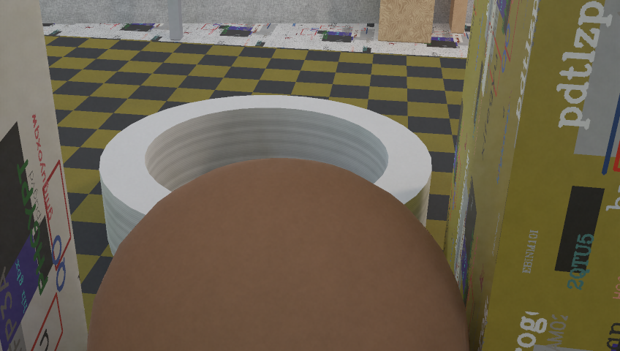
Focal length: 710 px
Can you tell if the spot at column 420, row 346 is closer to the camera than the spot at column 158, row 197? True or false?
true
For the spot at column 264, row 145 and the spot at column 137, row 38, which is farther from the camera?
the spot at column 137, row 38
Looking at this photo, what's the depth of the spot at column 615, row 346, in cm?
11.2cm
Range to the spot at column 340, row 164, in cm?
25.9cm
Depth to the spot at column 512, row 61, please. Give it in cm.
10.9cm
